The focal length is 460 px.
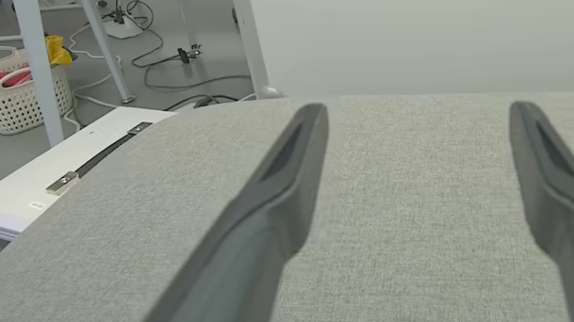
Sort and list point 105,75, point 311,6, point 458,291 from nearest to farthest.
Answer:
point 458,291 < point 311,6 < point 105,75

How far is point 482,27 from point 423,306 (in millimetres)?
491

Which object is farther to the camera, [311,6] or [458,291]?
[311,6]

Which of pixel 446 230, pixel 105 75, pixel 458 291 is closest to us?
pixel 458 291

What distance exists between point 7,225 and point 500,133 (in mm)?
717

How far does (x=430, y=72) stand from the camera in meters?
0.69

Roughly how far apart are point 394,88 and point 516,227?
1.569 feet

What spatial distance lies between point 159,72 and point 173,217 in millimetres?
1389

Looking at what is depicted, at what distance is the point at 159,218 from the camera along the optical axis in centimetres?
38.4

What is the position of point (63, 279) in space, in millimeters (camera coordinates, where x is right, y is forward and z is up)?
(-143, 357, -75)

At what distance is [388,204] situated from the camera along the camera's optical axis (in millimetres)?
327

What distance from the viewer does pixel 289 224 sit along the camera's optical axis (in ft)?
0.27

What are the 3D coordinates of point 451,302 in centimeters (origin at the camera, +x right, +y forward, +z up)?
(9.0, 25.5, -7.9)

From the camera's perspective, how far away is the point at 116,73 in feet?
4.81

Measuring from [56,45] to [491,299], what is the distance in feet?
4.83

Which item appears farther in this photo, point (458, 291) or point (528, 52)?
point (528, 52)

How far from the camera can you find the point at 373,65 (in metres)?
0.72

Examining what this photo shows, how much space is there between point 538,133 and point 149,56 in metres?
1.86

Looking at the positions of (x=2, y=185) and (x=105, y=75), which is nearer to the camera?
(x=2, y=185)

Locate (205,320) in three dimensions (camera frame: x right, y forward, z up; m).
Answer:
(-0.010, 0.067, -0.020)

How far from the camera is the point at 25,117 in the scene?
1.48m

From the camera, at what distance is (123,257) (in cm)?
35.7

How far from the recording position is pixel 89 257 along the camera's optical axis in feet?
1.21
